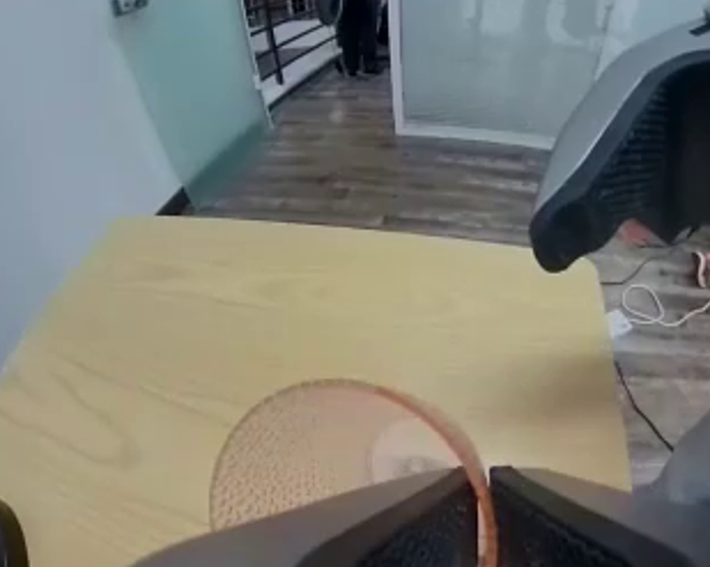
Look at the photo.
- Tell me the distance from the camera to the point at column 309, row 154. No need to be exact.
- 2.01 m
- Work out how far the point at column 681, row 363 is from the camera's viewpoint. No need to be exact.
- 0.81 m
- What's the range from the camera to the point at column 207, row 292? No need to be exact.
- 0.33 m
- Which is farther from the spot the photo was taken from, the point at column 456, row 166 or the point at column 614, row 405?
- The point at column 456, row 166
